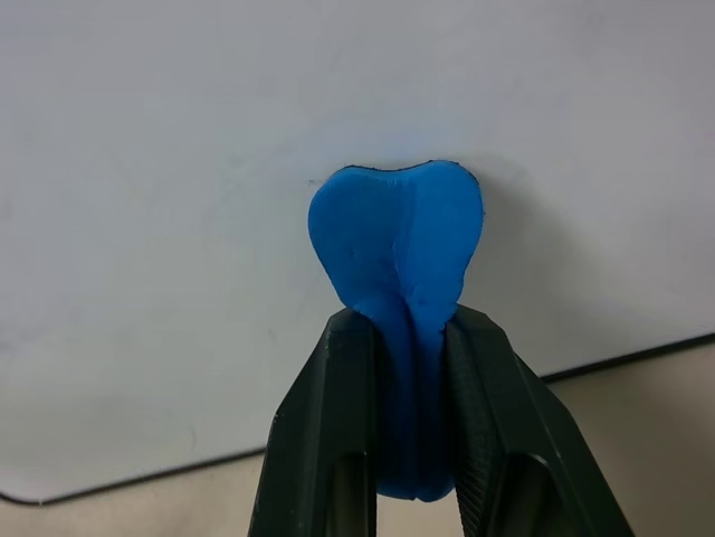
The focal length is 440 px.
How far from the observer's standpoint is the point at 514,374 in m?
0.069

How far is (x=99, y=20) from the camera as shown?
81 mm

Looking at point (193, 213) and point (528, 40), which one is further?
point (193, 213)

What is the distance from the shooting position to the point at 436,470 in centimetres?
8.0

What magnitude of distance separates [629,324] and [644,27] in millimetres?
78

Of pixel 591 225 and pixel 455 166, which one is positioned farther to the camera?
pixel 591 225

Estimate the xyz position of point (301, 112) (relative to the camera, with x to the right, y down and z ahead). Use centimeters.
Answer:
(-1.1, -3.3, 9.2)

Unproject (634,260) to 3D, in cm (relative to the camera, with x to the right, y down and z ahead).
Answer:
(7.1, -0.2, 11.1)

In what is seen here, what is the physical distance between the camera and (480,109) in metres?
0.091

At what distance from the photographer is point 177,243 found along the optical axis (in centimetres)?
10.9

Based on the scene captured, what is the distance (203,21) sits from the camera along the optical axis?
3.20 inches

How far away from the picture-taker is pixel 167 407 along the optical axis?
0.148 meters

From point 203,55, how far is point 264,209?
1.37 inches

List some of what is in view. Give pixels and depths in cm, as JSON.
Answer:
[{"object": "eraser", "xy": [397, 252], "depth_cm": 8.6}]

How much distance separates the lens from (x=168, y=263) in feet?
0.369

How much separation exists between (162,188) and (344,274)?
1.92 inches

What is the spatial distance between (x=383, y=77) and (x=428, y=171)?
0.022 metres

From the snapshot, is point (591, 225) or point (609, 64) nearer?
point (609, 64)
